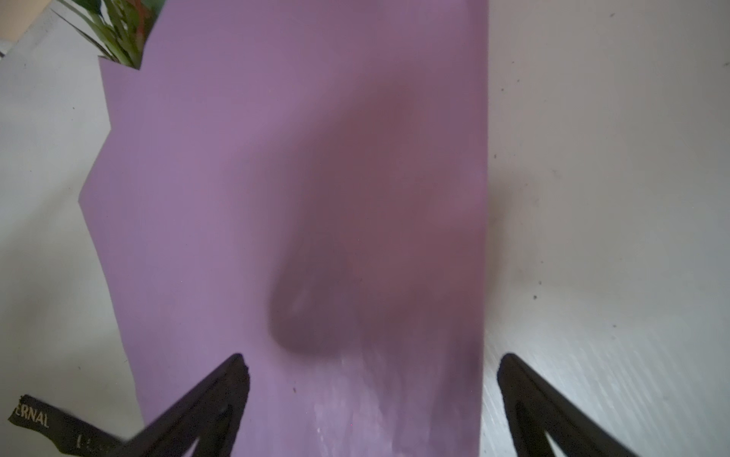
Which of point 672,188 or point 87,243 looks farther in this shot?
point 87,243

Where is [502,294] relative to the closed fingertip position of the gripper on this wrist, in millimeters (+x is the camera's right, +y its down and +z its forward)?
(64, -17, 31)

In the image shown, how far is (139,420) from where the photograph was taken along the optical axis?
0.183 metres

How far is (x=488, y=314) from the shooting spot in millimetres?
127

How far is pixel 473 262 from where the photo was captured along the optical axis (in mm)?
129

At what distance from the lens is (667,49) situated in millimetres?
110

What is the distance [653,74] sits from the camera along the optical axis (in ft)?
0.363

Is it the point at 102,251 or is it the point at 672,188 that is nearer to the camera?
the point at 672,188

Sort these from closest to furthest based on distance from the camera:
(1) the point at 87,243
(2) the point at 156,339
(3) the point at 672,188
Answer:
(3) the point at 672,188
(2) the point at 156,339
(1) the point at 87,243

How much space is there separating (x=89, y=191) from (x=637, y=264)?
1.050ft

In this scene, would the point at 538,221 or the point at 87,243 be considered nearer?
the point at 538,221

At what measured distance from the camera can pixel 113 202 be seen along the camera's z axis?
0.165 metres

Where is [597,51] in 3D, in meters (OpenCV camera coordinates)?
(0.102, -0.073, 0.116)

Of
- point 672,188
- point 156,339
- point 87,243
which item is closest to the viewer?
point 672,188

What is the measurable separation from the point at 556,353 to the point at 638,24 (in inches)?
5.62

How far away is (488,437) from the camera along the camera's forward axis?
4.95 inches

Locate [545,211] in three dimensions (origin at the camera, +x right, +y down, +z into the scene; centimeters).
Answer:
(8.1, -0.5, 12.1)

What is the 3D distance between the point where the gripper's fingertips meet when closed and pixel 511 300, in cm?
7.5

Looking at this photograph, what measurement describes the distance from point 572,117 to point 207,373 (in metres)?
0.239

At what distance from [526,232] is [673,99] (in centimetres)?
7.8

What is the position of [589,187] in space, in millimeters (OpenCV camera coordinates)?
(98, -15, 116)

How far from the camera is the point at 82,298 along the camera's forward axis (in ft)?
0.649

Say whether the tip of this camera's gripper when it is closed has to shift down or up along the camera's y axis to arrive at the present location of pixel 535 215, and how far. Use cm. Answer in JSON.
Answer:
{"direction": "up", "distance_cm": 5.3}

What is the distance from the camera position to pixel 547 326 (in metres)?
0.120

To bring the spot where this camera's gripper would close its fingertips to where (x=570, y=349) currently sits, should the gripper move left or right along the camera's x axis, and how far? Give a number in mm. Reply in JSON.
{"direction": "right", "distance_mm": 91}

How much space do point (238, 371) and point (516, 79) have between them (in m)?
0.167
